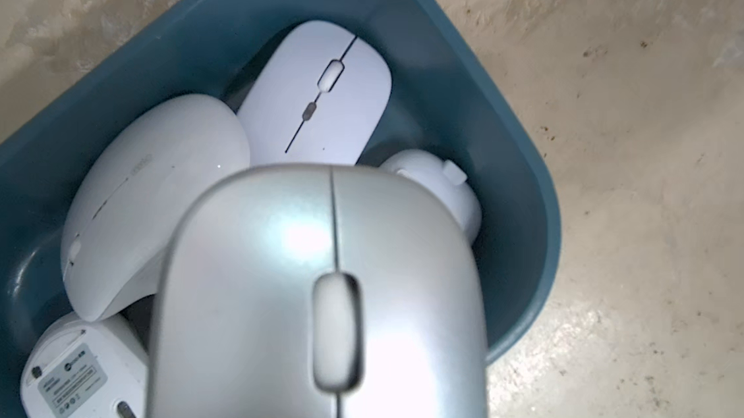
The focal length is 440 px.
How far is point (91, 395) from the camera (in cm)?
18.3
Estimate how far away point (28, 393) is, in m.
0.18
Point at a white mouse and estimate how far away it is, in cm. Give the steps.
Pixel: (312, 109)
Endpoints: (260, 75), (370, 136)
Size in the image = √((370 − 260)² + (136 − 75)²) = 126 px
Actual size ≈ 5.3 cm
Depth = focal length × actual size ÷ size in the image = 440 × 5.3 ÷ 126 = 18.5 cm
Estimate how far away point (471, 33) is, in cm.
21.5
